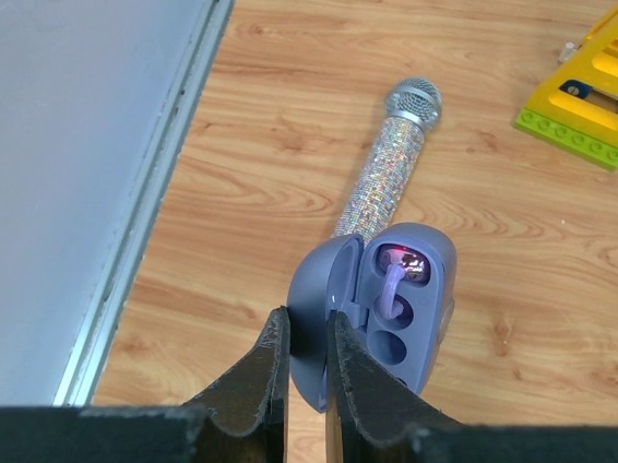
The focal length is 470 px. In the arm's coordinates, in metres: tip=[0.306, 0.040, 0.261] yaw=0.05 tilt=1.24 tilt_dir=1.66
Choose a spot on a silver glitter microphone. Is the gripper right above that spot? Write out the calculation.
Silver glitter microphone: pixel (414, 98)
Where the gripper would land: (346, 391)
Gap right in the image ≈ 0.065 m
Gap up in the image ≈ 0.238 m
Image right, in the arm's axes = (cos(yaw), sin(yaw)) = (cos(0.05), sin(0.05)) = (0.999, 0.050)
Image up, in the arm's axes = (-sin(yaw), cos(yaw)) = (-0.050, 0.999)
Move = gap right · image right + gap up · image up = 0.065 · (0.999, 0.050) + 0.238 · (-0.050, 0.999) = (0.053, 0.241) m
Goal = tip + move = (0.306, 0.040) + (0.053, 0.241) = (0.359, 0.281) m
Length of the move = √(0.053² + 0.241²) = 0.247 m
Lined up (within 0.02 m)? 0.247 ≥ 0.02, so no
